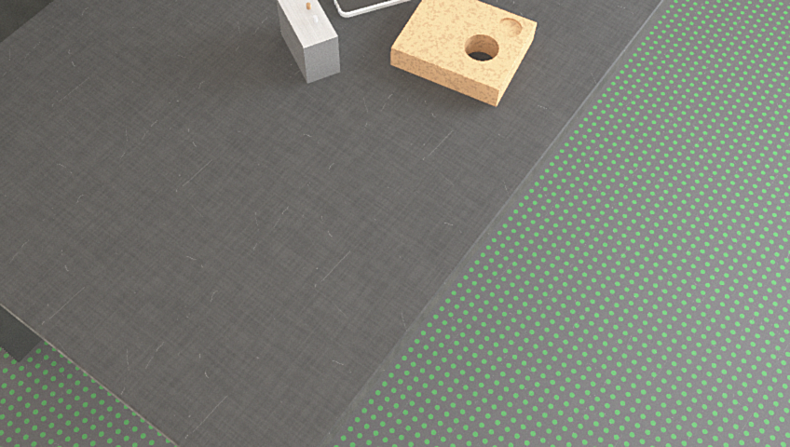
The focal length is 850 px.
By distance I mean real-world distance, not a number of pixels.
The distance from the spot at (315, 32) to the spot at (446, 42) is 157 millimetres.
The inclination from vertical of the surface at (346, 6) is 89 degrees.
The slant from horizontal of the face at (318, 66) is 90 degrees.
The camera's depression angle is 61 degrees.
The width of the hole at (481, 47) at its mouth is 42 millimetres.
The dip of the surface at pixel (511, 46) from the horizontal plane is 0 degrees.
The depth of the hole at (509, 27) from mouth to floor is 4 millimetres.
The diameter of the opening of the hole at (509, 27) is 31 millimetres.
